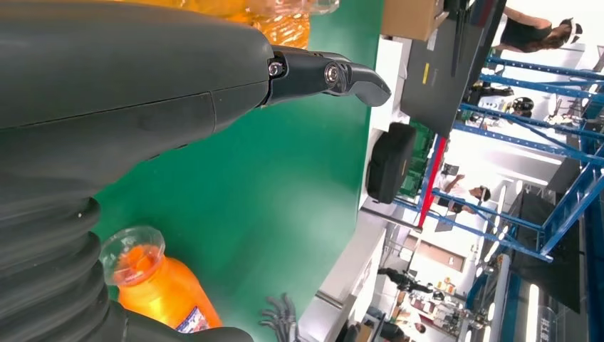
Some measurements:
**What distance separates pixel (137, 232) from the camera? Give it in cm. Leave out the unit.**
30.8

